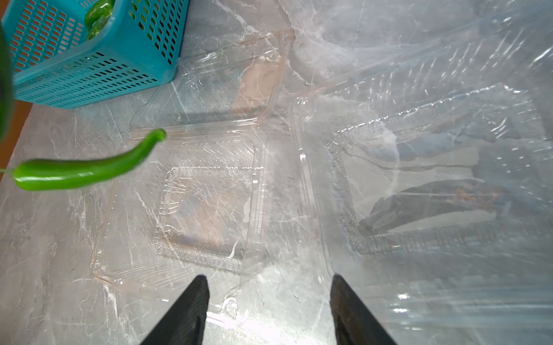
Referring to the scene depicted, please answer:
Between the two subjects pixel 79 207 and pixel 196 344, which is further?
pixel 79 207

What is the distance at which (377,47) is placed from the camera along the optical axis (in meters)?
0.21

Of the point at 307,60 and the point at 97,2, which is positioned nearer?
the point at 307,60

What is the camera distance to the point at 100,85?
29.7 centimetres

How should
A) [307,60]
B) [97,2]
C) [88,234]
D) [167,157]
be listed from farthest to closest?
1. [97,2]
2. [88,234]
3. [167,157]
4. [307,60]

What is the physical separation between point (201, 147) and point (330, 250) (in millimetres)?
179

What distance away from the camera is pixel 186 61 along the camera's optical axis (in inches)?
11.87

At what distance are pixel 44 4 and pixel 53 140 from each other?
0.801 feet

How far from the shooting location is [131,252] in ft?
0.85

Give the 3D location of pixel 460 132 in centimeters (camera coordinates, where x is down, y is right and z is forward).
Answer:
(-2.9, 14.1, 16.9)

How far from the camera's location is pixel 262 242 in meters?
0.20

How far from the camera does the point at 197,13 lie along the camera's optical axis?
31.8 centimetres

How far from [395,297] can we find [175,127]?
11.36 inches

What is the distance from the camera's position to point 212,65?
28.1 centimetres

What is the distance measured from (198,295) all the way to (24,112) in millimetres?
686

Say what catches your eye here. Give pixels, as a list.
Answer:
- open clear box [201,210]

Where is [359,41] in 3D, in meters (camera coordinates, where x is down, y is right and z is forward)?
(-0.124, 0.083, 0.215)

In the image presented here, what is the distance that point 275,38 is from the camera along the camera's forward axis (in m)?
0.25
